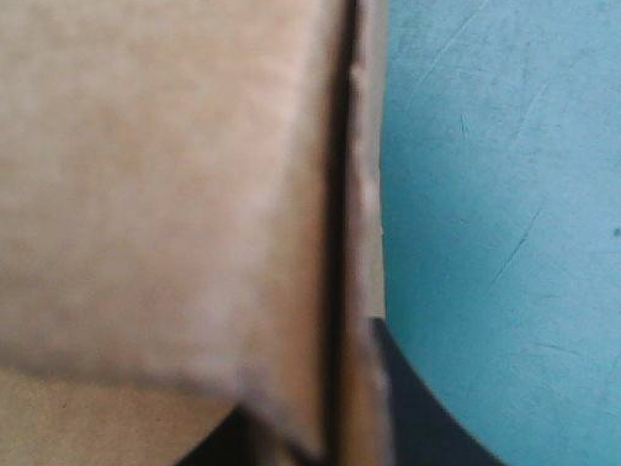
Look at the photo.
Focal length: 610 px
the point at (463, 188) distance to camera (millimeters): 258
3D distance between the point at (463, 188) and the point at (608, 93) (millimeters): 69
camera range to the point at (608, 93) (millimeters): 243
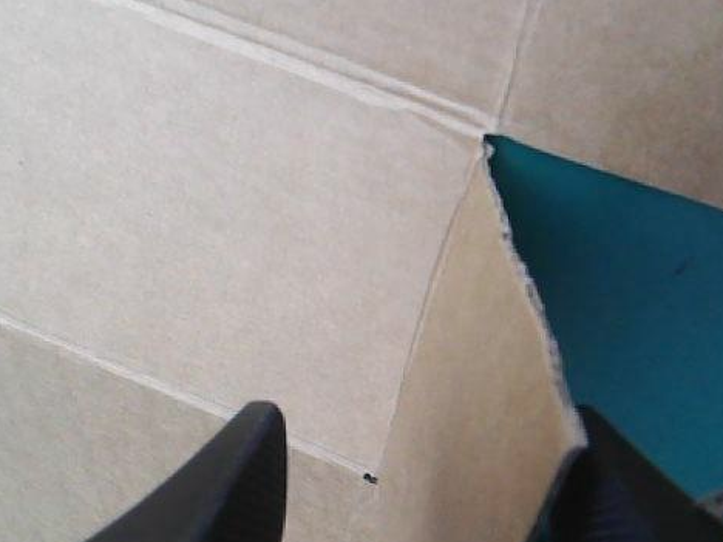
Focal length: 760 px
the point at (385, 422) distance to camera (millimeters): 214
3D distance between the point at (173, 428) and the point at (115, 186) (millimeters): 88
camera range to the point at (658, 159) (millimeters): 146
